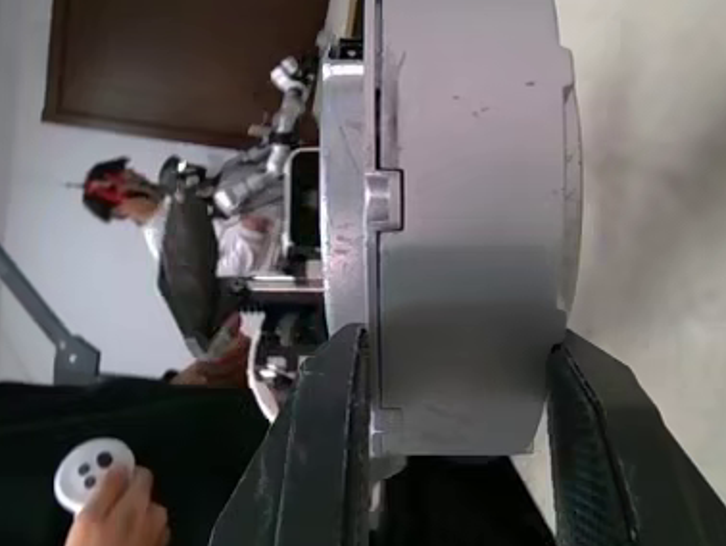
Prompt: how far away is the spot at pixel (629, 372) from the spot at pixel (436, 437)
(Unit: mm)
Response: 32 mm

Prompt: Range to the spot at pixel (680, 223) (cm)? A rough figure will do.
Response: 22 cm

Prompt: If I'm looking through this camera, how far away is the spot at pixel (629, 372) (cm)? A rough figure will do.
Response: 9 cm

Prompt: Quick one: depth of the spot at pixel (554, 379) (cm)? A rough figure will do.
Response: 9 cm

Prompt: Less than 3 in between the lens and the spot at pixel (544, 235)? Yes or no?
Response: no

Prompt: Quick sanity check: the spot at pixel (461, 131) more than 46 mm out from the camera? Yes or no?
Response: yes

